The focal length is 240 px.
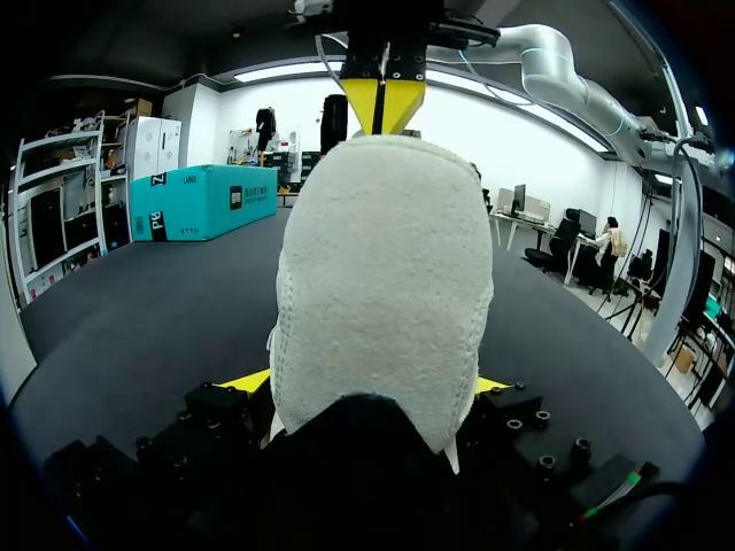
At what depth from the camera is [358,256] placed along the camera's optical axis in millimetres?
63

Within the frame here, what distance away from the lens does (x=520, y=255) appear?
3.204 m

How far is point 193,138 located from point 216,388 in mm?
3805

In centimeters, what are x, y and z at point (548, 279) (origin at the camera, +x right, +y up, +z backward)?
(35.3, 0.4, -37.0)

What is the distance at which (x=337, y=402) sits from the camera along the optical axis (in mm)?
63

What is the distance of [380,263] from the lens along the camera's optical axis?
0.207 ft

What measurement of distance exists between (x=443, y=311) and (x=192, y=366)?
16.2cm

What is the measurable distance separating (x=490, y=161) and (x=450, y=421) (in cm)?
367.1

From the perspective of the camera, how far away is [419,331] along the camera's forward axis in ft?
0.205

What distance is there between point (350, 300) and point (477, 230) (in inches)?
1.59

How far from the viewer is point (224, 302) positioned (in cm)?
21.2

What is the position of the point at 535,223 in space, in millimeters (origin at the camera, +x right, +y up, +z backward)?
(2375, 813, -2700)

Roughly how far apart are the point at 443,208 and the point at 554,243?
10.090 feet

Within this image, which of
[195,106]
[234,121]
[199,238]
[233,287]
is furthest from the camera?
[234,121]

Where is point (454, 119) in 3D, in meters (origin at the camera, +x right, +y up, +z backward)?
(1.209, 2.197, -2.599)

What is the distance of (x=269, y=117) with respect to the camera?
6.790ft

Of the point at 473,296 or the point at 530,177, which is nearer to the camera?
the point at 473,296

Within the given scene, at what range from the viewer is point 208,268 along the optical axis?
28.8cm

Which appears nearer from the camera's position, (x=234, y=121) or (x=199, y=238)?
(x=199, y=238)

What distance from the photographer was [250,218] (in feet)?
1.925

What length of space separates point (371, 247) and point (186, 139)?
3762 mm

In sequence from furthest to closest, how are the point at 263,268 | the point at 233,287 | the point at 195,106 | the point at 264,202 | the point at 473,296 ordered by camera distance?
1. the point at 195,106
2. the point at 264,202
3. the point at 263,268
4. the point at 233,287
5. the point at 473,296

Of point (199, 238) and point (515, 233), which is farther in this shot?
point (515, 233)
